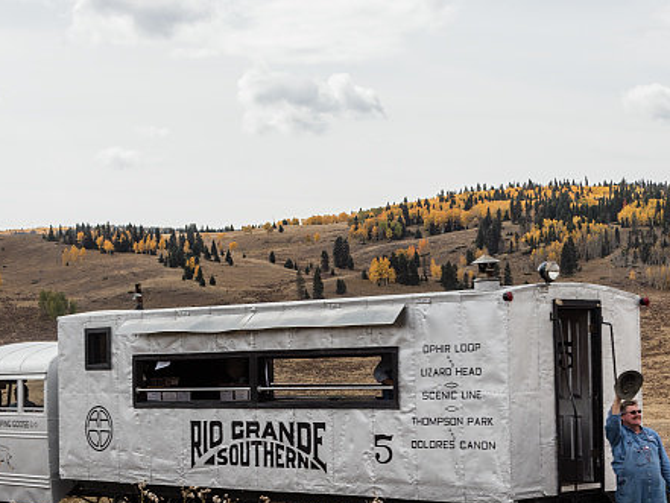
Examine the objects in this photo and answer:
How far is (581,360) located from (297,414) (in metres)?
3.51

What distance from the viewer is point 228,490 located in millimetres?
12583

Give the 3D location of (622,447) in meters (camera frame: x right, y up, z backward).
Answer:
(2.99, -2.06, -10.18)

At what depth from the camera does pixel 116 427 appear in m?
13.9

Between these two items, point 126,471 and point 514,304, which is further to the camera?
point 126,471

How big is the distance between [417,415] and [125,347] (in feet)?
15.9

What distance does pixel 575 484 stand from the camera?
37.1 feet

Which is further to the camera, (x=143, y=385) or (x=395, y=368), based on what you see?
(x=143, y=385)

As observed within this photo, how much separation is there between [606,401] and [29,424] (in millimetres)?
8903

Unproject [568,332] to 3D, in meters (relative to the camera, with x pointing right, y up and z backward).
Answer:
(2.78, -0.97, -11.69)

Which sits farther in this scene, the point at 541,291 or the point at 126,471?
the point at 126,471

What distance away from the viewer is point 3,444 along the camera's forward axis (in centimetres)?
1569

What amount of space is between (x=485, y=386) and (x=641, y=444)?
1705 mm

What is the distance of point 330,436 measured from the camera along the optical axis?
1164 cm

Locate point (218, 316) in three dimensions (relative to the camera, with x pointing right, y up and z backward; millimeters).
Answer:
(-1552, -879, -12886)

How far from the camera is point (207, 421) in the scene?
12794 millimetres

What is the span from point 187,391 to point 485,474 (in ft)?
14.8

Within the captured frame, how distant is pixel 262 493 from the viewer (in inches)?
485

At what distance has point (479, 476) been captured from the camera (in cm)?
1056

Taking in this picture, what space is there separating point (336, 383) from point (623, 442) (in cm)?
422

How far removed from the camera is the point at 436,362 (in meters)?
11.0
